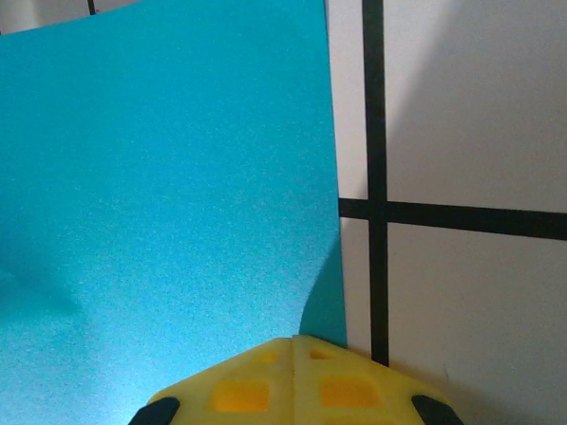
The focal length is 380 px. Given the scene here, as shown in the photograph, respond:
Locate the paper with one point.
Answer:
(150,178)

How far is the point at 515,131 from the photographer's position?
0.054 metres

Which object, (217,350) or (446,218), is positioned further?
(217,350)

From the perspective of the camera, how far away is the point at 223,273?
0.101 m

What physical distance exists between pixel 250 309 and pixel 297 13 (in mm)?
70

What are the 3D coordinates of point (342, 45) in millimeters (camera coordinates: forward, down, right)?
(69, -31, 11)

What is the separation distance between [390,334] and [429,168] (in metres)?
0.034

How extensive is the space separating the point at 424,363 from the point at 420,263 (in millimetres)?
20

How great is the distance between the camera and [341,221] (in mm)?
77

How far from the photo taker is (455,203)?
0.202 feet

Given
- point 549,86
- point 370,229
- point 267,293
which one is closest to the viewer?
point 549,86

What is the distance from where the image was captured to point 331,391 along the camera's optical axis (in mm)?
70

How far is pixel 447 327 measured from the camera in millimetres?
67

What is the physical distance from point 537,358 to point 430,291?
0.061 ft

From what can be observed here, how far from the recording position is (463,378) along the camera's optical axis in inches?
2.63

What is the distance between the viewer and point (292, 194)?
0.274ft

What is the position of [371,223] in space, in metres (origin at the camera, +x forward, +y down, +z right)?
(0.072, 0.002, 0.017)

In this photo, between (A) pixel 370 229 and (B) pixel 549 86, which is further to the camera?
(A) pixel 370 229
